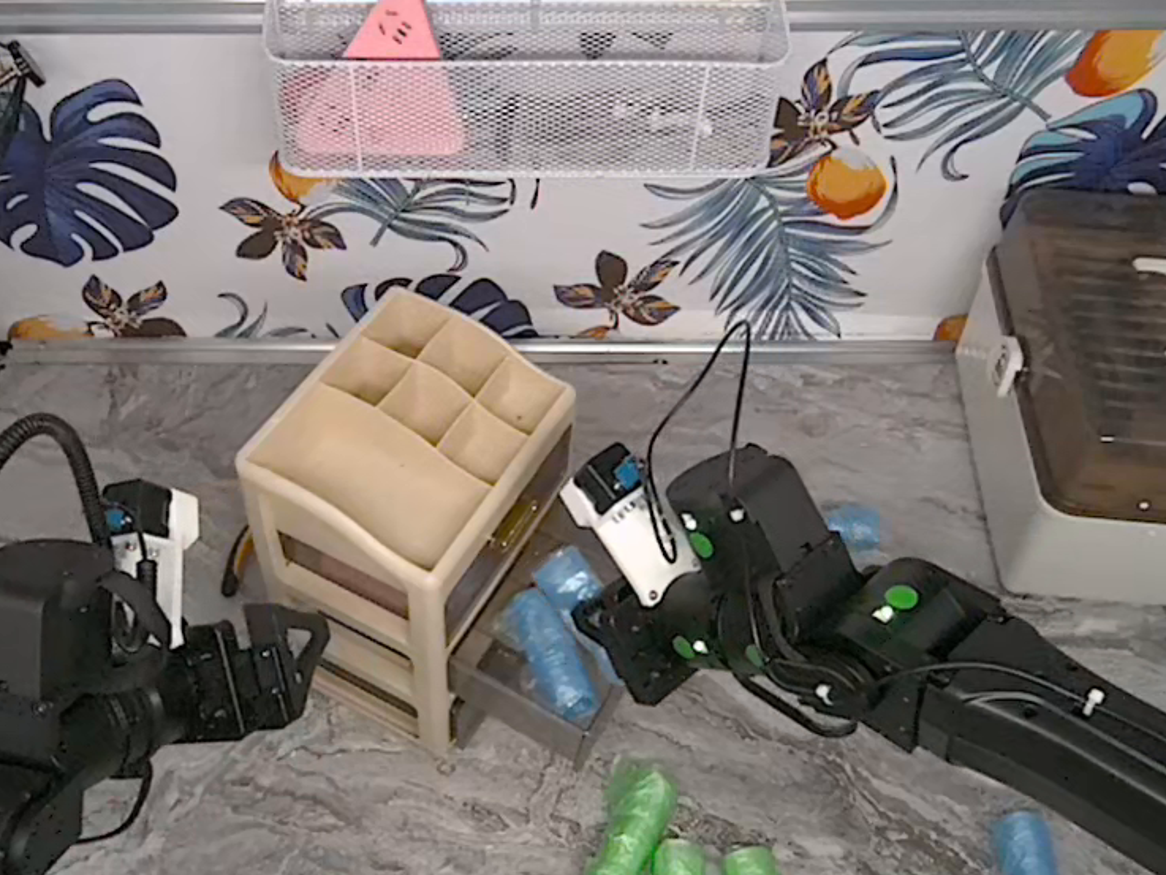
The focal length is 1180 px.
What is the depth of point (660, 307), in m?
1.264
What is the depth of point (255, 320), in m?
1.279
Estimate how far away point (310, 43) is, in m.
0.956
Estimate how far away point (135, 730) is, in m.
0.596
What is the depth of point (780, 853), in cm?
90.5
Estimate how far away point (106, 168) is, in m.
1.118
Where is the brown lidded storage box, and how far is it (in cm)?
(1131, 377), 100.6 cm
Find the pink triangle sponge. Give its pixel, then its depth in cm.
(380, 102), 89.1 cm
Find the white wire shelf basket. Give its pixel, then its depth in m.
(435, 75), 0.934 m
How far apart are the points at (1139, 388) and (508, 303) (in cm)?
59.9
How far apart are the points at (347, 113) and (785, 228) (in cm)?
49.3
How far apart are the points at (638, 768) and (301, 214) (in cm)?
62.1
